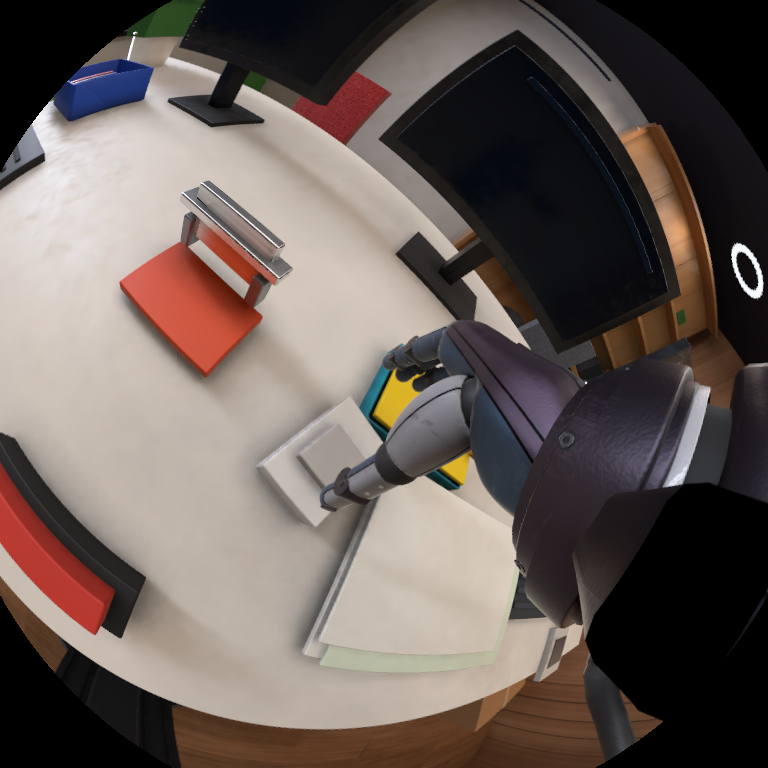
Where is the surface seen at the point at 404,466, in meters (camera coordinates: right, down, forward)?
(0.007, 0.028, 0.087)

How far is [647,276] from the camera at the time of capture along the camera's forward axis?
1.001ft

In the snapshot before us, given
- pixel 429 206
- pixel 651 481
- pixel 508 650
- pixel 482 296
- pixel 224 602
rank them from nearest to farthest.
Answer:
pixel 651 481, pixel 224 602, pixel 508 650, pixel 482 296, pixel 429 206

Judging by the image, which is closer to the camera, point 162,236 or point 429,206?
point 162,236

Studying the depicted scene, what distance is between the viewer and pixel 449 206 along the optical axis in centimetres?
231.8

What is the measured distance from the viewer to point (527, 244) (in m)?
0.394

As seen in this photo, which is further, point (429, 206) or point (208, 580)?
point (429, 206)

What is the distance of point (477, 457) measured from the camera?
0.221 feet

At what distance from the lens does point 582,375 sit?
2.552 meters

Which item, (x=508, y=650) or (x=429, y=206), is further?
(x=429, y=206)

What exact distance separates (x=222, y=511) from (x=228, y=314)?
16.7 centimetres

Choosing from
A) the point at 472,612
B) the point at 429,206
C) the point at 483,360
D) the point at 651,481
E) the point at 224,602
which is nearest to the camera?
the point at 651,481

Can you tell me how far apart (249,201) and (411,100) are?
2.881 m

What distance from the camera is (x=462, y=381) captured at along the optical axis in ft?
0.258

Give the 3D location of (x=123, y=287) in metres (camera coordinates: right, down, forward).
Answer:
(-0.225, -0.083, 0.137)

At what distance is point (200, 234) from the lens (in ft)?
0.550

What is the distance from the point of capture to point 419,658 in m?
0.170

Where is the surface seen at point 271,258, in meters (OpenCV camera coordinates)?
(-0.084, -0.093, 0.169)

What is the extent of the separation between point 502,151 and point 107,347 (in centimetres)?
57.9

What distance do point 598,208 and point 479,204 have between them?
22.7 centimetres

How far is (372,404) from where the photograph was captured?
0.261m

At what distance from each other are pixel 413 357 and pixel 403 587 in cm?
21.8

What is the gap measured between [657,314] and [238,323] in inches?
138.93
